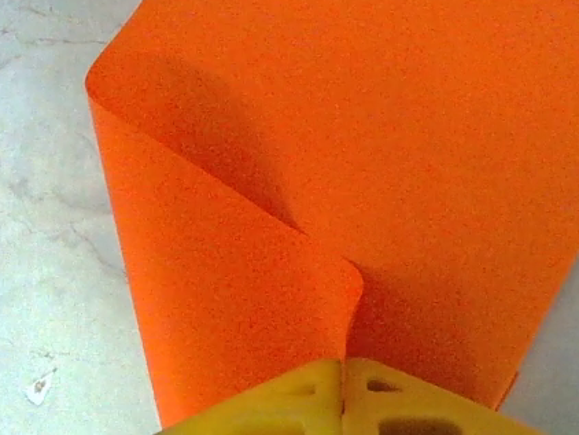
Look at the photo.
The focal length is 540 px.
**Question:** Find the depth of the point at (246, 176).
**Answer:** 105 millimeters

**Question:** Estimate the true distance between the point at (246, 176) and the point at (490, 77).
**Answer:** 48 millimeters

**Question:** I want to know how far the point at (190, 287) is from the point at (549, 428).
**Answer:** 69 millimeters

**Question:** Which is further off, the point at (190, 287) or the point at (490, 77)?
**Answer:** the point at (190, 287)

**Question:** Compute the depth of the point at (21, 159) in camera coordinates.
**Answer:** 137 millimeters

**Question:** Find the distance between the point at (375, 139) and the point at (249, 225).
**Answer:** 30 millimeters

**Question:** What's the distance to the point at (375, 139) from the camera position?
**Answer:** 93 millimeters

